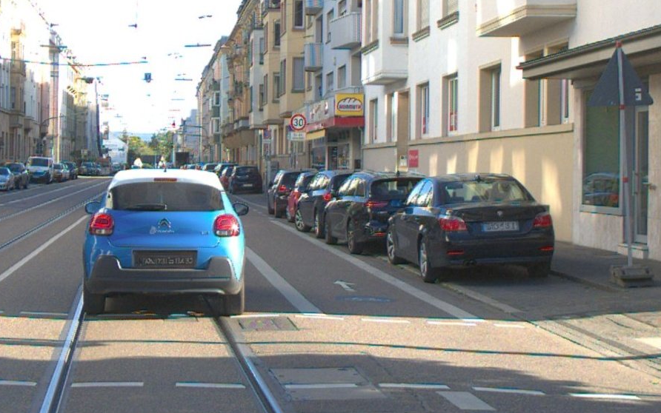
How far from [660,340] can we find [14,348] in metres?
5.97

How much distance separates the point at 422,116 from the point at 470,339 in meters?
25.9

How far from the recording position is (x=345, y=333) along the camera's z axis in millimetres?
11278

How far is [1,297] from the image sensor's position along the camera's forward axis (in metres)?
13.5

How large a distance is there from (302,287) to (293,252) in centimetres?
590

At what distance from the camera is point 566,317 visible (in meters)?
13.4

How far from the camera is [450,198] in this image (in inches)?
673

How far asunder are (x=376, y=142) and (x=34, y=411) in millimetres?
38028

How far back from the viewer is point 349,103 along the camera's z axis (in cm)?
4586

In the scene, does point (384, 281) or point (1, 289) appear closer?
point (1, 289)

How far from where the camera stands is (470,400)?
822cm

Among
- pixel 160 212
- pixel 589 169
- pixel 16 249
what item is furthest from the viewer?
pixel 589 169

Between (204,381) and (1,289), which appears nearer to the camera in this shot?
(204,381)

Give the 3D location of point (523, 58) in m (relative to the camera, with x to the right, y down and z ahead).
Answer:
(4.18, -3.06, 26.43)

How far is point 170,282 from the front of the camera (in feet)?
37.8

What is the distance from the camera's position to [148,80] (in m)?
58.3

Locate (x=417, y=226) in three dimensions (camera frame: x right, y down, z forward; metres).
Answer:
(1.20, 0.27, 16.99)

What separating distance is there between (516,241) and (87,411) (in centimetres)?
1019

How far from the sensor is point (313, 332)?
11.2 metres

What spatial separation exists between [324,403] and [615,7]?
14.7m

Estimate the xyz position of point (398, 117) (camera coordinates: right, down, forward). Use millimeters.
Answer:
(2230, -2814, 39784)

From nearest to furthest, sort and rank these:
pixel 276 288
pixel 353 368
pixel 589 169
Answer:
pixel 353 368, pixel 276 288, pixel 589 169

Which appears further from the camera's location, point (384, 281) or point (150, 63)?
point (150, 63)
